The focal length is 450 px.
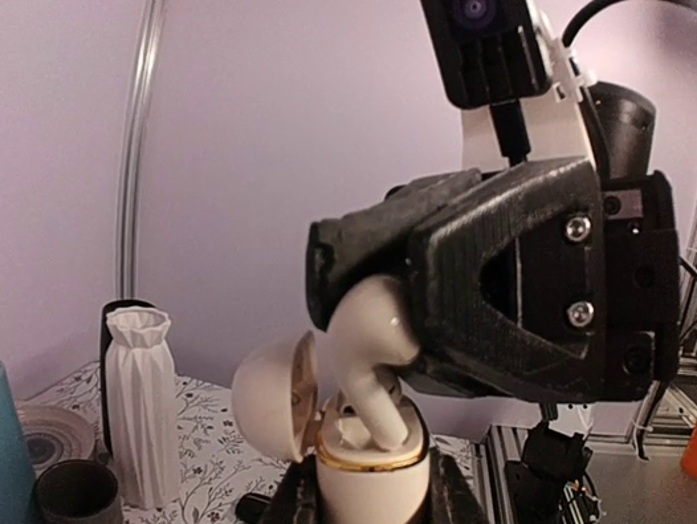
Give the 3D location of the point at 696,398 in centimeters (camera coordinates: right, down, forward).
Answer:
(88.2, 36.1, 88.1)

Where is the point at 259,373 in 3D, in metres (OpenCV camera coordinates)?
(-0.017, 0.021, 0.082)

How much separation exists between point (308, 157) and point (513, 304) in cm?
65.6

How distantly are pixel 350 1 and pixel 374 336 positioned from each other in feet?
2.429

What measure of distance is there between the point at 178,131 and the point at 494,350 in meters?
0.810

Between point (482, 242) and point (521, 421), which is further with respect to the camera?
point (521, 421)

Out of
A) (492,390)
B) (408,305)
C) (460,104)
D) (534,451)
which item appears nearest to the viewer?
(408,305)

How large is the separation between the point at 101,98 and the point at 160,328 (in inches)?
18.98

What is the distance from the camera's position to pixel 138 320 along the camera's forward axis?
459 millimetres

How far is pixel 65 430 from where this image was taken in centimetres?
53.8

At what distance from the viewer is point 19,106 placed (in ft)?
1.632

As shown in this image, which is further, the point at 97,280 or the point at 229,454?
the point at 97,280

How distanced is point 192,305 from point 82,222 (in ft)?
0.854

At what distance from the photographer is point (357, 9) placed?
0.664 m

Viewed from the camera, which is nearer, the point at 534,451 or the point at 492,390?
the point at 492,390

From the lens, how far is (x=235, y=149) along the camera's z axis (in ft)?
2.464

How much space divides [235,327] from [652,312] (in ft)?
2.549

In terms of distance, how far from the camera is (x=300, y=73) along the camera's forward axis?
0.703 m

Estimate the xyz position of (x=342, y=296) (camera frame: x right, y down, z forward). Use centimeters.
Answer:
(-0.1, 0.6, 7.3)

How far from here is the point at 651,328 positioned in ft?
0.348

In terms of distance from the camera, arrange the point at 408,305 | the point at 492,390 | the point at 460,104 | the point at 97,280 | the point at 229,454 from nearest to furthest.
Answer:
the point at 408,305, the point at 492,390, the point at 460,104, the point at 229,454, the point at 97,280

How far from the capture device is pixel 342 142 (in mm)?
713

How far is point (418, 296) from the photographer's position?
0.063 m
